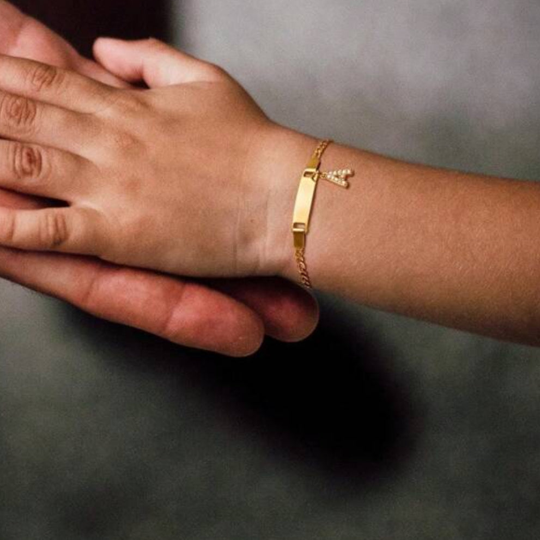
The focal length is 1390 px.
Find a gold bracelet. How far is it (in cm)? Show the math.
Pixel: (309, 200)
Opposite edges: (302, 284), (327, 139)
Span in pixels = sqrt((327 - 302)^2 + (284 - 139)^2) = 147 px
True span ≈ 4.7 cm
Depth = focal length * true span / span in pixels = 1390 * 4.7 / 147 = 44.4 cm
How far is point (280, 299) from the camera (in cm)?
46.9
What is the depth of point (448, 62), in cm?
62.5
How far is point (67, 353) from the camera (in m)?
0.528
